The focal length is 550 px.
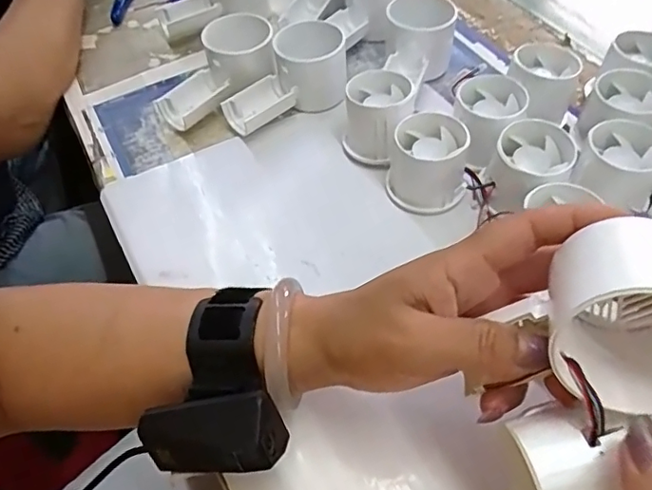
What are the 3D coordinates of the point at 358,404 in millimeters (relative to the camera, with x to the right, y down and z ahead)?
(18, 89, 310)

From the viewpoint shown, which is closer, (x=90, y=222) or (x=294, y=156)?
(x=294, y=156)

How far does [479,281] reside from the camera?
24.7 centimetres

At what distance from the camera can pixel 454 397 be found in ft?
1.009

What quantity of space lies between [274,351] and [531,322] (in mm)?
124

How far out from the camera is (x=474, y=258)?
0.794ft

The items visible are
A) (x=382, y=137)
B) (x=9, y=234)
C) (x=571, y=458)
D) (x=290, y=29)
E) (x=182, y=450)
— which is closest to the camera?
(x=571, y=458)

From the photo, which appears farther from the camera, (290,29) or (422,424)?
(290,29)

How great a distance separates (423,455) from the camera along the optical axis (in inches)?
11.91

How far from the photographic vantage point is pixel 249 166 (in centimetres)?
44.4

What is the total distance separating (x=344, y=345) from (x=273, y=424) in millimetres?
50

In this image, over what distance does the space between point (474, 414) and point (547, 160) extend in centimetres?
18.3

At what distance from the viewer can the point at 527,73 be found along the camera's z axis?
0.418 metres

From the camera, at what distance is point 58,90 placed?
496mm

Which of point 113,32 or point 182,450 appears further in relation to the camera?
point 113,32

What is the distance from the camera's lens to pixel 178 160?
447 mm

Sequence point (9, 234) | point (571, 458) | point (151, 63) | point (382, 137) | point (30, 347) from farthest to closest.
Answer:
point (9, 234) → point (151, 63) → point (382, 137) → point (30, 347) → point (571, 458)

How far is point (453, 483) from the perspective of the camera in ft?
0.975

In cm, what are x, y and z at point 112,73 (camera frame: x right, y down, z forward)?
(-20.2, -16.2, 52.2)

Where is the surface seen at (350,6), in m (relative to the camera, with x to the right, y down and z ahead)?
(0.023, -0.222, 0.514)

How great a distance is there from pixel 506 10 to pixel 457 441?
1.453 ft

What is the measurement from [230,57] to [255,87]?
32mm

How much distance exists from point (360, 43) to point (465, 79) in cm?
14.1
